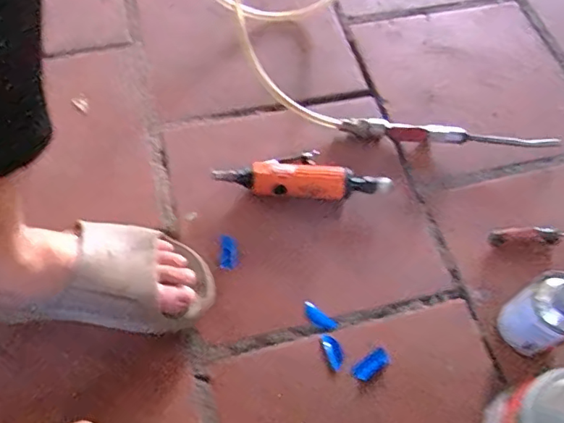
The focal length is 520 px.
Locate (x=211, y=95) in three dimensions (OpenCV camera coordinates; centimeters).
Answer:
(-10.3, -16.9, 77.0)

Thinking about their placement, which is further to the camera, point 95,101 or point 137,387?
point 95,101

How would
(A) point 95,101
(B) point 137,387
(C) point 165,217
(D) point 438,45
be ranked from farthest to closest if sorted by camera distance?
(D) point 438,45
(A) point 95,101
(C) point 165,217
(B) point 137,387

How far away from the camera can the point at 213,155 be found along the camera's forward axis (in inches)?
26.95

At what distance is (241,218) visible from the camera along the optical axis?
2.099 ft

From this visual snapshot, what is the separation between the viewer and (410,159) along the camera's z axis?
2.267ft

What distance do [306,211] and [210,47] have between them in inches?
12.58

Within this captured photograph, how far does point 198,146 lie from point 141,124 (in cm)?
8.9

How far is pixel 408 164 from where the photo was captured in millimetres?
690

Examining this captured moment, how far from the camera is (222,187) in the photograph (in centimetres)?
65.8

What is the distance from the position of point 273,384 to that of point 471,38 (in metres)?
0.615

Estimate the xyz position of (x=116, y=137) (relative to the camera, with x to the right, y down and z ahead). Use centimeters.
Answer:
(-22.1, -9.9, 70.3)

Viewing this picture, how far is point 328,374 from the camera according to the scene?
0.561 meters

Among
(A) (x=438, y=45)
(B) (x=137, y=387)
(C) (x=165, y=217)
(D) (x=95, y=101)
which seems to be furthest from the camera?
(A) (x=438, y=45)

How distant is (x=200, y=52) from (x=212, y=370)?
480 millimetres

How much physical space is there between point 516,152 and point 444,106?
0.122 metres

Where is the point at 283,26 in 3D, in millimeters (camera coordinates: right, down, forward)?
(2, -282, 800)

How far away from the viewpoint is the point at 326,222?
0.645m

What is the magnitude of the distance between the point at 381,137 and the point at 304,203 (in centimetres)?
14.8

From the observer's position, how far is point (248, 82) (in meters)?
0.746

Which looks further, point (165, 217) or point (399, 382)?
point (165, 217)

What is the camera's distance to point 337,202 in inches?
25.50

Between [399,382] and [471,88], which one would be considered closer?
[399,382]
